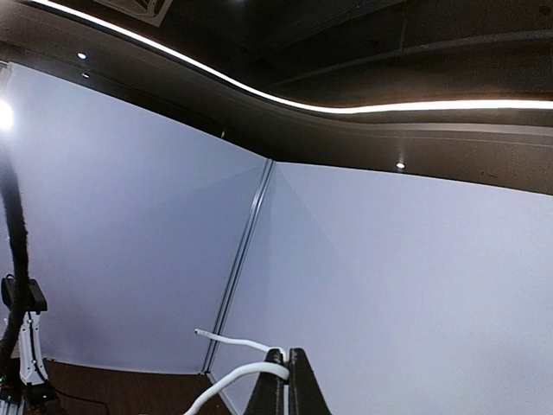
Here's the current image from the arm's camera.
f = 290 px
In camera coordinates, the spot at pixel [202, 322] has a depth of 43.2 inches.
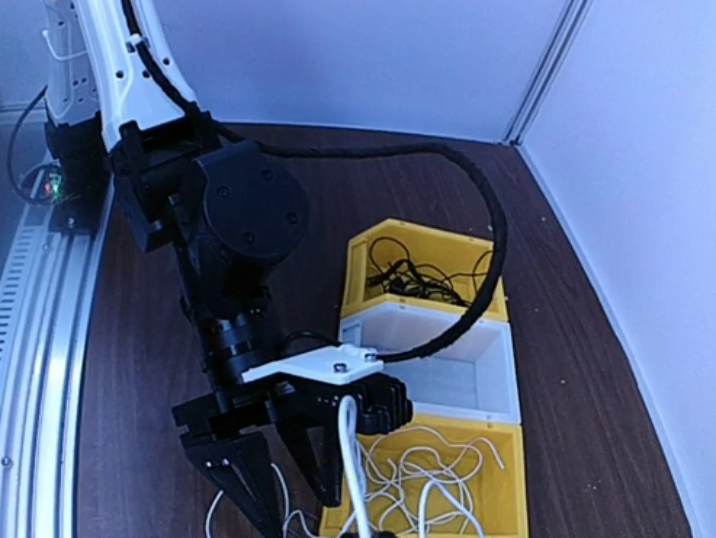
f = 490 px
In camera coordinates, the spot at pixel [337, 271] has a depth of 24.3 inches.
